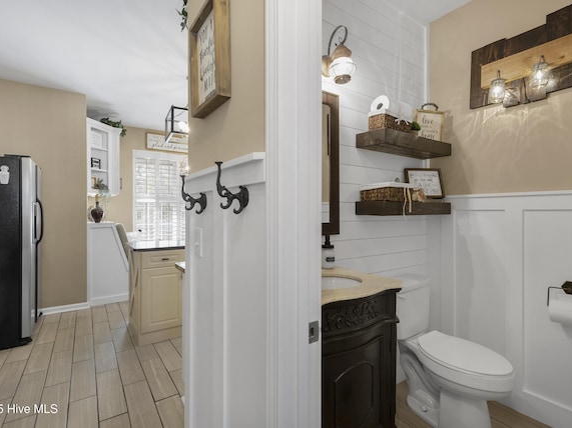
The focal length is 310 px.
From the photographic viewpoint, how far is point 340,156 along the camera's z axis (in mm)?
1934

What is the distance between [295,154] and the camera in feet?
2.65

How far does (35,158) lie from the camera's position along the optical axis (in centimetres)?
354

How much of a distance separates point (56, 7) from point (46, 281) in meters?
2.92

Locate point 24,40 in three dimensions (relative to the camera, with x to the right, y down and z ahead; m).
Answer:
(-2.19, -1.46, 2.60)

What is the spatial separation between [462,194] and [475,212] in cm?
16

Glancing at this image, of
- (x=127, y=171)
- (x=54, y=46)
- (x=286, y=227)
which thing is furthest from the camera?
(x=127, y=171)

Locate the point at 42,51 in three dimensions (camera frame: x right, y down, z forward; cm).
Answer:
(-218, -146, 278)

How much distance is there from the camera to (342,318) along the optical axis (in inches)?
48.4

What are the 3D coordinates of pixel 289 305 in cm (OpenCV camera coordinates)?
(1, 24, 80)

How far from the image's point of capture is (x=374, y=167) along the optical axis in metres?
2.12

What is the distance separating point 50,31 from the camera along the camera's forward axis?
8.09 ft

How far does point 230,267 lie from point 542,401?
2.10 m

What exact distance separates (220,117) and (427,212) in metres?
1.53

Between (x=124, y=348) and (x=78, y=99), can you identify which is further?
(x=78, y=99)

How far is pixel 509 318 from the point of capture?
199 cm

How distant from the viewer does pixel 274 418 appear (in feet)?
2.59

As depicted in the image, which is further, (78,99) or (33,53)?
(78,99)

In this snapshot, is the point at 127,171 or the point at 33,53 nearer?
the point at 33,53

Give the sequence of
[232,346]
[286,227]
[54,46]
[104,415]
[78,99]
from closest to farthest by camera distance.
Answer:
[286,227]
[232,346]
[104,415]
[54,46]
[78,99]

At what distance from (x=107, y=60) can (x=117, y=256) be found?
8.14 feet

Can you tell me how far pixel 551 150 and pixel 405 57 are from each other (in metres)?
1.15

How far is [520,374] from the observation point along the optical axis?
76.1 inches
